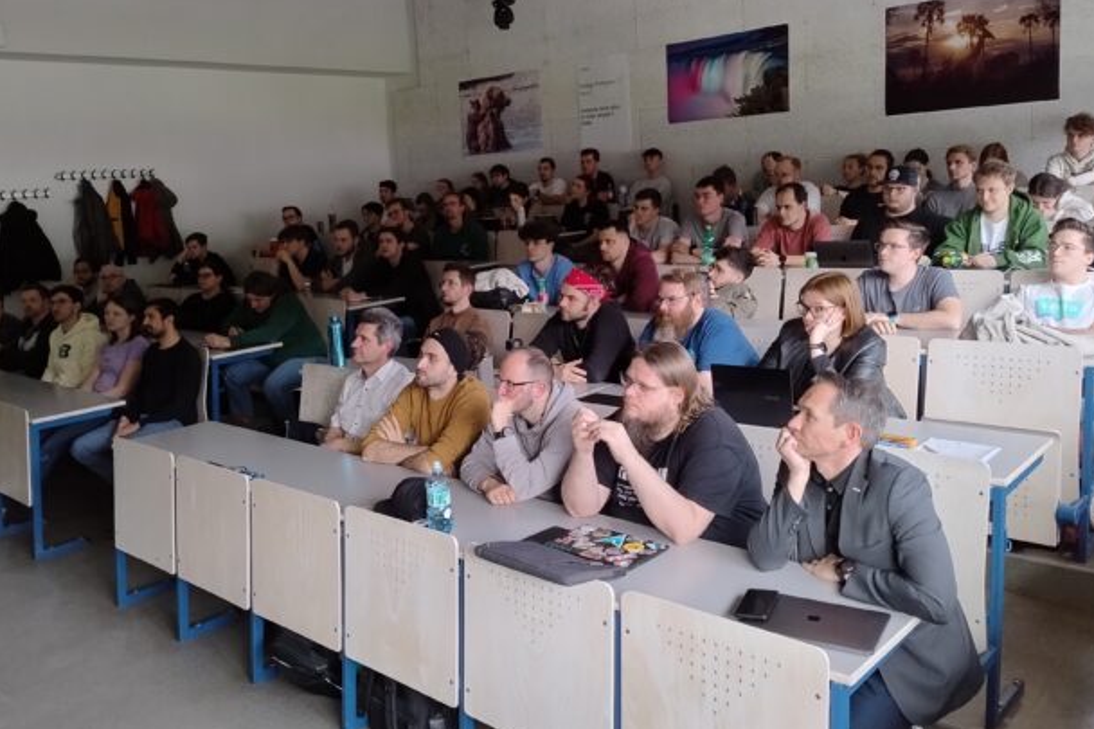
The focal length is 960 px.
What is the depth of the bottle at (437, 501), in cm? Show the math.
Opposite edges: (438, 461), (440, 531)
Actual size ≈ 22.3 cm
Apparent size = √((440 − 438)² + (531 − 461)²) = 70 px
Depth = focal length × actual size ÷ apparent size = 960 × 22.3 ÷ 70 = 305.8 cm
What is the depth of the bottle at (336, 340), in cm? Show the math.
Opposite edges: (335, 315), (337, 367)
Actual size ≈ 27.9 cm
Apparent size = √((337 − 335)² + (367 − 315)²) = 52 px
Depth = focal length × actual size ÷ apparent size = 960 × 27.9 ÷ 52 = 515.1 cm
